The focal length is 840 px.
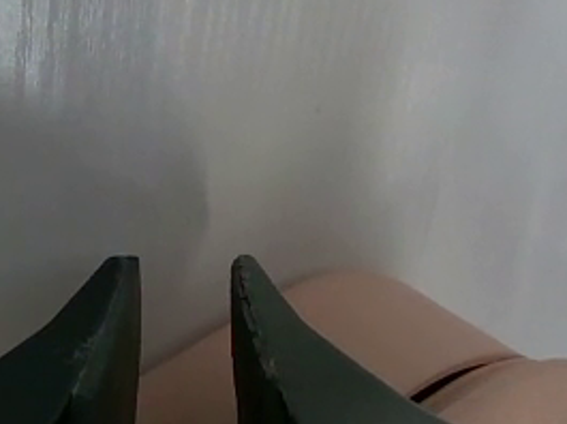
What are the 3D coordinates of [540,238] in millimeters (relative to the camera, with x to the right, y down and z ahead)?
(69, 7, 239)

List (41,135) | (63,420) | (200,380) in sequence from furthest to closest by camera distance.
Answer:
(200,380) > (41,135) > (63,420)

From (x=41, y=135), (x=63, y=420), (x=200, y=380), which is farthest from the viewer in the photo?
(x=200, y=380)

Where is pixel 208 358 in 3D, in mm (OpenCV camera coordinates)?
(-15, 29, 169)

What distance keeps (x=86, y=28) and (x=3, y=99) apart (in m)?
0.02

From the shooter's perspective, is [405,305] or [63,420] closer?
[63,420]

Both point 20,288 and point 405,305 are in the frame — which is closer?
point 20,288

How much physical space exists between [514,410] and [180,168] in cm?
7.2

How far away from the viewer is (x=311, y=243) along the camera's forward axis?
184 mm

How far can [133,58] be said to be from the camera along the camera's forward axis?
0.451 ft

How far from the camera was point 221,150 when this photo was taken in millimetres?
158

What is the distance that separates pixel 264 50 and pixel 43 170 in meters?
0.05

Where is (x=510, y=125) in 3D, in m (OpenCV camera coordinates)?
(0.054, -0.021, 0.209)

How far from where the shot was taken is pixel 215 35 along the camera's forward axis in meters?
0.15

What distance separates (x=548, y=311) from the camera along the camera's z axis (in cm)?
26.0

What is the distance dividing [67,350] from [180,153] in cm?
6.1

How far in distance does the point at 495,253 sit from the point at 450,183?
1.35 inches

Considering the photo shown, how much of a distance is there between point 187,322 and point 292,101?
49 mm

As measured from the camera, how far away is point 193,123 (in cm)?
15.1

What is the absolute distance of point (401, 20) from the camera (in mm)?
172

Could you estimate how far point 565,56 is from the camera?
0.694 feet

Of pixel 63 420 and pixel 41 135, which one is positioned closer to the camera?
pixel 63 420

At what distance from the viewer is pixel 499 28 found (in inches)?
7.55
